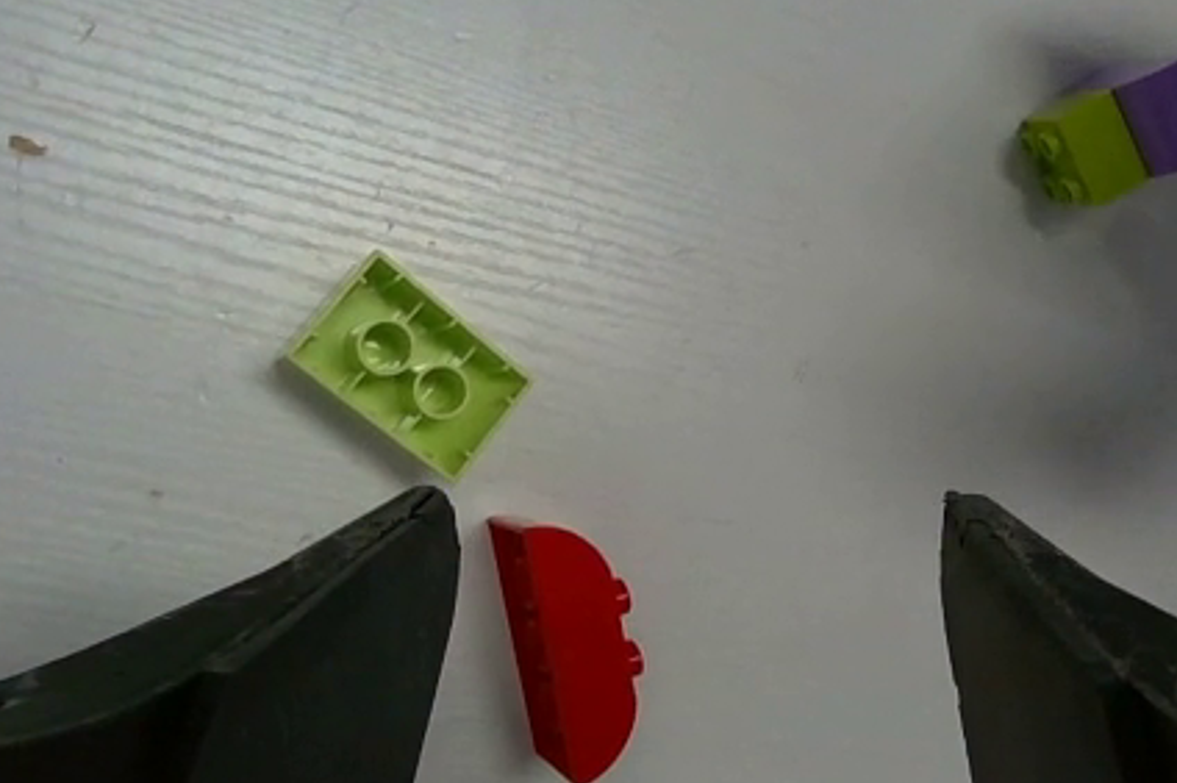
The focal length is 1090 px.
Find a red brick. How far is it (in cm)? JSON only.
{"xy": [564, 648], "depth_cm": 25.5}
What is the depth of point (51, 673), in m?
0.084
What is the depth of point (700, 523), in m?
0.306
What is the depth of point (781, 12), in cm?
32.1
